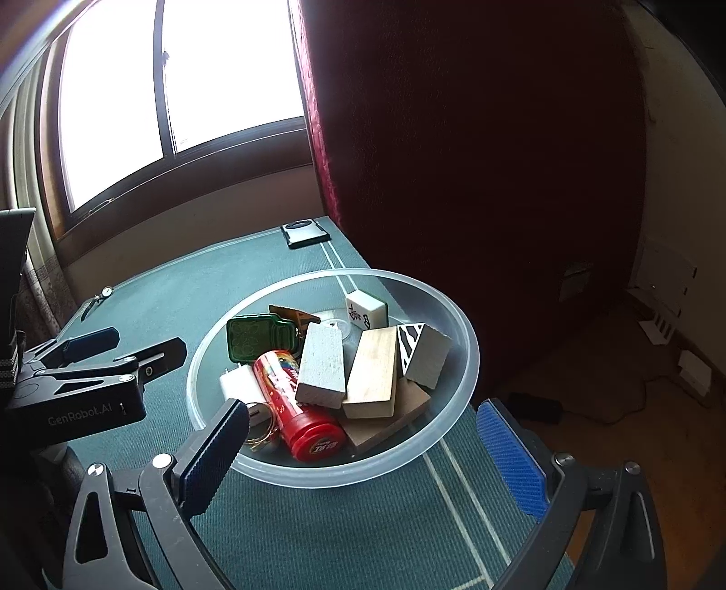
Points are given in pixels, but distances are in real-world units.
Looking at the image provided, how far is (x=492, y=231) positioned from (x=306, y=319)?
0.617 metres

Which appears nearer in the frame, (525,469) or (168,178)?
(525,469)

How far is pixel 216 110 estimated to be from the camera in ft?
2.027

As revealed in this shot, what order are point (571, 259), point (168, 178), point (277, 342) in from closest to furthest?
point (277, 342) → point (168, 178) → point (571, 259)

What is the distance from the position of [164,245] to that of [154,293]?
14.89 inches

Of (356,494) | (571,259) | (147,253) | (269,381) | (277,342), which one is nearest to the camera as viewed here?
(356,494)

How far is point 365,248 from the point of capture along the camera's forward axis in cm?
59.3

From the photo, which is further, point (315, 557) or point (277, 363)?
point (277, 363)

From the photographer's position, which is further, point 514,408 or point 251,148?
point 514,408

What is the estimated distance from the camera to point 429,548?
0.366ft

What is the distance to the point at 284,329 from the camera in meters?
0.224

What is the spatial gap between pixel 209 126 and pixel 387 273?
2.813 ft

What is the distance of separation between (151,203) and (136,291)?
0.356 metres

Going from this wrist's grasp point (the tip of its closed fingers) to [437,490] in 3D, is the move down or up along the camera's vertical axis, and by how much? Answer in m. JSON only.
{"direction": "down", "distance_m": 0.065}

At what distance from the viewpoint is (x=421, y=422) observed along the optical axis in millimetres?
180

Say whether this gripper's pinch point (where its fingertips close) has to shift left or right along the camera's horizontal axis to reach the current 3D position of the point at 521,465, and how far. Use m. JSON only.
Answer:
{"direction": "right", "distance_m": 0.049}

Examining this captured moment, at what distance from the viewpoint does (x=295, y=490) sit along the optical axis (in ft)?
0.487

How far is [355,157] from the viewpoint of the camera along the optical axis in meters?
0.491

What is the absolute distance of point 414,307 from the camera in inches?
10.63

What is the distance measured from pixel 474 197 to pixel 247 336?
0.614 meters

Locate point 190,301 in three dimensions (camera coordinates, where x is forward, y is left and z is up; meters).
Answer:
(0.364, 0.262, 0.028)

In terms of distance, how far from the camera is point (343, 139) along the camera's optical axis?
46.7 cm

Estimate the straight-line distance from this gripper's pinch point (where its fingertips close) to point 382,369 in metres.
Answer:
0.058

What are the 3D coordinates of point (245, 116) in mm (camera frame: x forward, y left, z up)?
(665, 383, 656)

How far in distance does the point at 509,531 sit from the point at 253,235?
2.190 ft

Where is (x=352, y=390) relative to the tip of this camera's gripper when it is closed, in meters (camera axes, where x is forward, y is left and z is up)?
(0.044, 0.009, -0.008)

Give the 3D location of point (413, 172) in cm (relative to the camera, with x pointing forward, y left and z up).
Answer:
(53.6, -10.3, 31.6)
